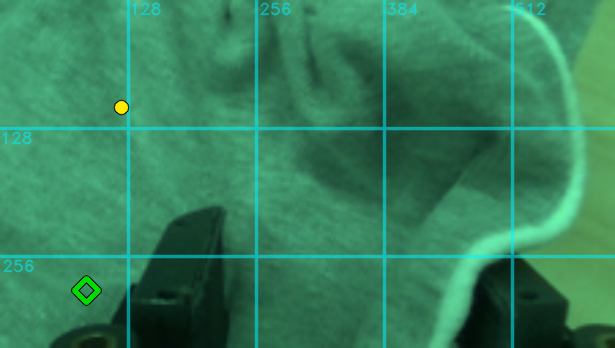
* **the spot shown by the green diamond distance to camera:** 9 centimeters.
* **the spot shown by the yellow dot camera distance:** 11 centimeters.
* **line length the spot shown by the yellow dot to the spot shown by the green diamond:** 4 centimeters.
